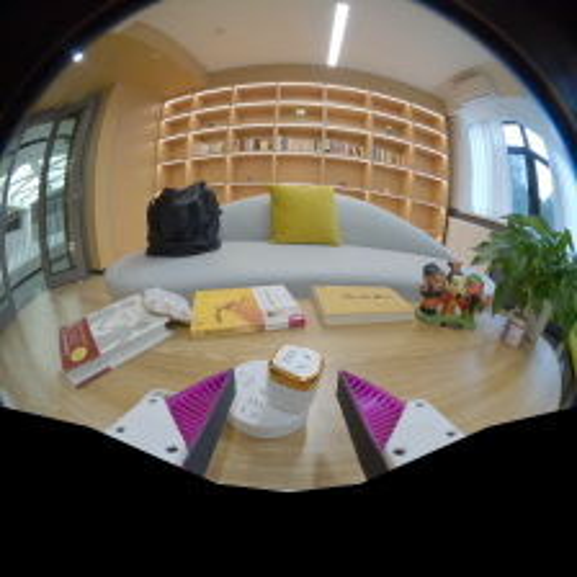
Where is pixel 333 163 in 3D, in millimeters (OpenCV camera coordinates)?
(551, -1533, 2447)

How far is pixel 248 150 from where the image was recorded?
94.07 inches

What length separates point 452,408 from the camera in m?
0.210

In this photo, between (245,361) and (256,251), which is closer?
(245,361)

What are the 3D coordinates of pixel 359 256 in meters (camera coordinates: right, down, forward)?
(0.360, -0.161, 1.110)

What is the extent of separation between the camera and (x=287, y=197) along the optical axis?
1226mm

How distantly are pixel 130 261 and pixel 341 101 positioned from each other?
2873mm

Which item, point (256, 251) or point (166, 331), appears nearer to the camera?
point (166, 331)

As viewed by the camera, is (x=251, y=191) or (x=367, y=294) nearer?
(x=367, y=294)

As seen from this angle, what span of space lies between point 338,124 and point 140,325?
296.8 centimetres

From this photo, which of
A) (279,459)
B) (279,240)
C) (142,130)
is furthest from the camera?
(142,130)

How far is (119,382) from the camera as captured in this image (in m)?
0.228

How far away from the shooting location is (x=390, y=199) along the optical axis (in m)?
2.619

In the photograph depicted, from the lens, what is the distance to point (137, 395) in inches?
8.59

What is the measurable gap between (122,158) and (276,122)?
1.844 m

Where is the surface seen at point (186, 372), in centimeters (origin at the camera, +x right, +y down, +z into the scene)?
(-14.4, 11.9, 27.8)

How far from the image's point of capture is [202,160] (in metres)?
2.452

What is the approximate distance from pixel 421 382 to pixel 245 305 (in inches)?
13.45

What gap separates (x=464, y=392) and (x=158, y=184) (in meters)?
3.311

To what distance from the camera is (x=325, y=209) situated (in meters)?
1.254

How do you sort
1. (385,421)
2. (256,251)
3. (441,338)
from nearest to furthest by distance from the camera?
(385,421)
(441,338)
(256,251)

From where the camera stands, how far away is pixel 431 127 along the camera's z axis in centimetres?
194.7

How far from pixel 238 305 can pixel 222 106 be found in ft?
9.347
